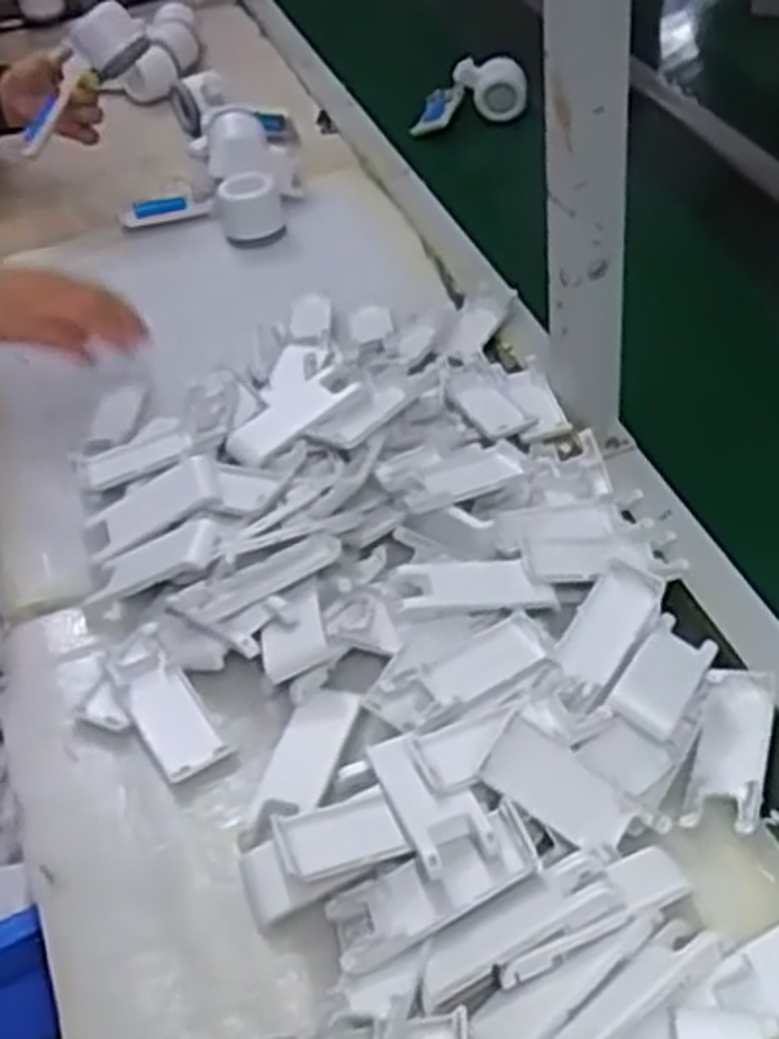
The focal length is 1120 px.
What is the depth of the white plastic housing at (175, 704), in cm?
65.7
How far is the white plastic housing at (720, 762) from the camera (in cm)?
62.4
